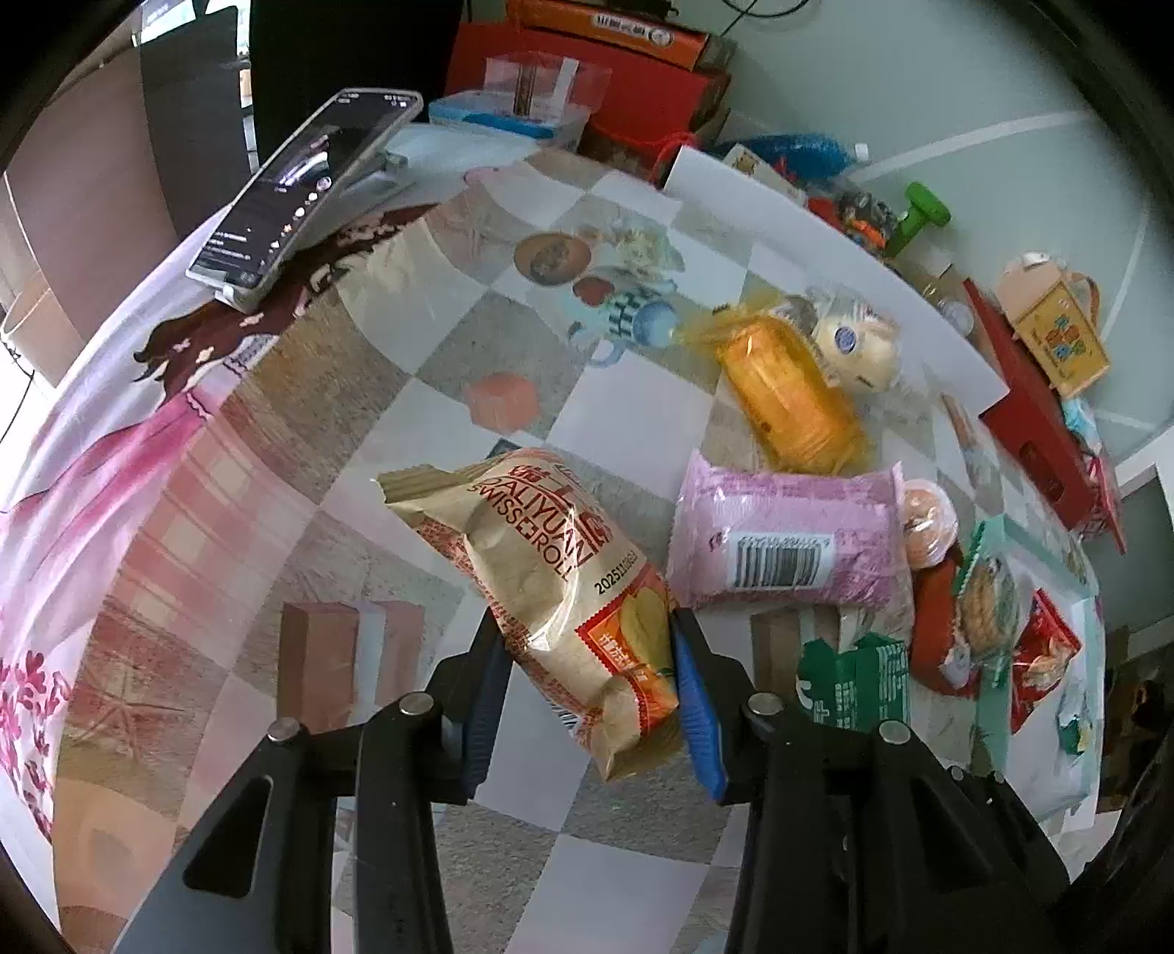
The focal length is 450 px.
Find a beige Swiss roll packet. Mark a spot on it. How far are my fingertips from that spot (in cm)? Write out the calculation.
Where the fingertips would meet: at (584, 622), depth ~ 13.1 cm
Beige Swiss roll packet: at (543, 586), depth ~ 10.2 cm
Forward = object depth - fingertip depth = 10.2 - 13.1 = -2.9 cm
Right of the fingertips ~ -0.9 cm
Down from the fingertips ~ -1.6 cm
Total distance = sqrt(forward**2 + right**2 + down**2) = sqrt((-2.9)**2 + (-0.9)**2 + (-1.6)**2) = 3.4 cm
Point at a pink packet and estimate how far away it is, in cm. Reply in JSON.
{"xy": [793, 544], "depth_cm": 14.5}
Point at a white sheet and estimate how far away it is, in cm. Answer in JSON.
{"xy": [808, 227], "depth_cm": 29.7}
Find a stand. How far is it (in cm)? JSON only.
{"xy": [249, 295], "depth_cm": 16.2}
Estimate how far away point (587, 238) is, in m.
0.238
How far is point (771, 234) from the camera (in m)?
0.316
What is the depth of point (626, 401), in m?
0.197
